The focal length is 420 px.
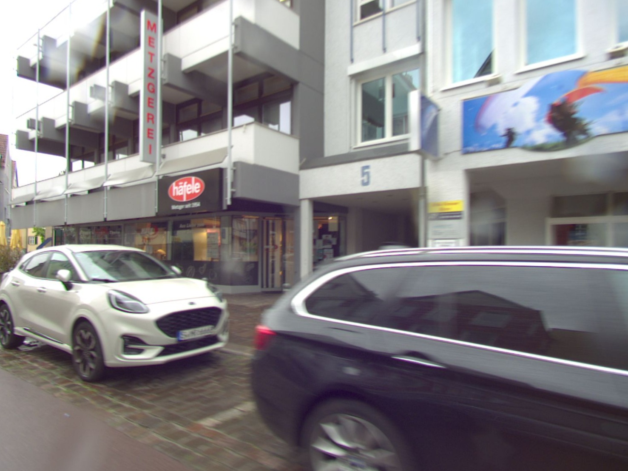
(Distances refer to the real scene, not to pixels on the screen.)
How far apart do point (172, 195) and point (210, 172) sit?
5.28ft

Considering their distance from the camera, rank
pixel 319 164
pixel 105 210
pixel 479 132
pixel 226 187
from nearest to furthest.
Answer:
pixel 479 132 → pixel 226 187 → pixel 319 164 → pixel 105 210

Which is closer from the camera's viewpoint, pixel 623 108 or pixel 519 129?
pixel 623 108

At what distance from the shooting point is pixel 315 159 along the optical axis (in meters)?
11.9

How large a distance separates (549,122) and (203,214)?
403 inches

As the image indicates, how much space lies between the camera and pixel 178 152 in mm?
12309

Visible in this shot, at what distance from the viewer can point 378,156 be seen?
10730 millimetres

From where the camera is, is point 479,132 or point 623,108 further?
point 479,132

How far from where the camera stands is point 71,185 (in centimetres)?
1507

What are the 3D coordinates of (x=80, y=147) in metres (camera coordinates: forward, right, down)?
(20.94, -12.07, -4.43)

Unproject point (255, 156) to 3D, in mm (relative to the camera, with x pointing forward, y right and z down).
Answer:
(10626, -1494, -1928)

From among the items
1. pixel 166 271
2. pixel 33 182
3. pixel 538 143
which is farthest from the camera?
pixel 33 182

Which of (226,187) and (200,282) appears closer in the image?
(200,282)

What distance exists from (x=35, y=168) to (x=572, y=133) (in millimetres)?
18750

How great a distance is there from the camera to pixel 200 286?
517 cm

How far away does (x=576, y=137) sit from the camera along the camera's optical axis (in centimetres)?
713

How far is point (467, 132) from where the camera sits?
26.5ft

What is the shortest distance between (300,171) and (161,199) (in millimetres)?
3973

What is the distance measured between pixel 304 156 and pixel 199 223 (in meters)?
4.54

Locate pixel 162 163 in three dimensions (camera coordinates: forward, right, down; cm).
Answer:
(1183, -435, -202)

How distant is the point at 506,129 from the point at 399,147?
118 inches

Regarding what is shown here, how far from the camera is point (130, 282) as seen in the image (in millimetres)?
4672

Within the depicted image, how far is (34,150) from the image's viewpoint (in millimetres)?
19497
